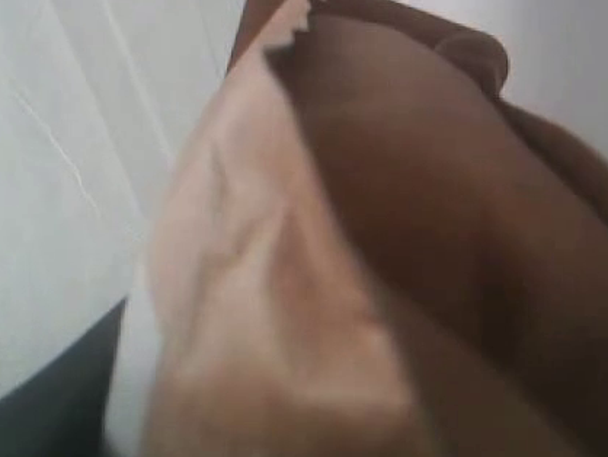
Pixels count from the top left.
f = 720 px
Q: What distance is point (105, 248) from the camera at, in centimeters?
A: 63.0 centimeters
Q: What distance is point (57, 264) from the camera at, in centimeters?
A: 65.5 centimeters
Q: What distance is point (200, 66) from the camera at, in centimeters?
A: 52.4 centimeters
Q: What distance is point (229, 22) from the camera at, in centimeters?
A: 50.2 centimeters
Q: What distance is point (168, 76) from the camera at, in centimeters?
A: 53.7 centimeters
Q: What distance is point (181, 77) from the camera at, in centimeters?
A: 53.4 centimeters
